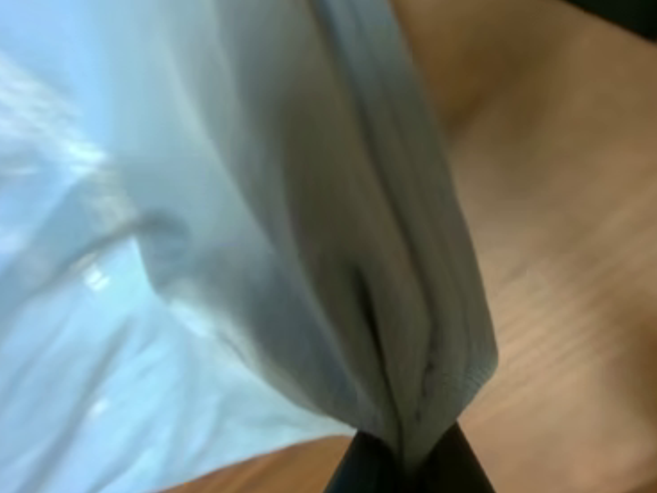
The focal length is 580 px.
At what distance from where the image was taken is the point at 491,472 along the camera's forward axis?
36.3 cm

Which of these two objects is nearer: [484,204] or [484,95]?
[484,95]

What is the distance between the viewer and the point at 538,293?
0.305 meters

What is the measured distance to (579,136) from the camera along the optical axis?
0.267 m

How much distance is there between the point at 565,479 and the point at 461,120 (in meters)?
0.244

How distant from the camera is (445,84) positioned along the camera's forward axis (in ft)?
0.872

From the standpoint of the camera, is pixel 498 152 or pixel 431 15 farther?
pixel 498 152

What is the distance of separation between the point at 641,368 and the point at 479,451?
11.1 cm

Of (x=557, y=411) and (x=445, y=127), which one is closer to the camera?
(x=445, y=127)

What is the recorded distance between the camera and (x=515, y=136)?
0.272 meters

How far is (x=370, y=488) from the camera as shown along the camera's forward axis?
6.7cm

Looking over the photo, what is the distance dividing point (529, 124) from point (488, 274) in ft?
0.272

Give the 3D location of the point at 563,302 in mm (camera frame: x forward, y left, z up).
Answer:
(306, -129, -31)

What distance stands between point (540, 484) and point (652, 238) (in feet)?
0.590

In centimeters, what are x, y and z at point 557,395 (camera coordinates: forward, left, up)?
(33.2, -13.7, -8.9)

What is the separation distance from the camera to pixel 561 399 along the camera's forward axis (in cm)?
33.2

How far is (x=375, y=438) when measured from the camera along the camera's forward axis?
81 millimetres

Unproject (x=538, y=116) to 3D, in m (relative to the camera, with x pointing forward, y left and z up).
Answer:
(0.266, -0.101, 0.062)

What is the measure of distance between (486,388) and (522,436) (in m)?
0.045

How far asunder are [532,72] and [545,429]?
0.215 m

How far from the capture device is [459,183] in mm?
284
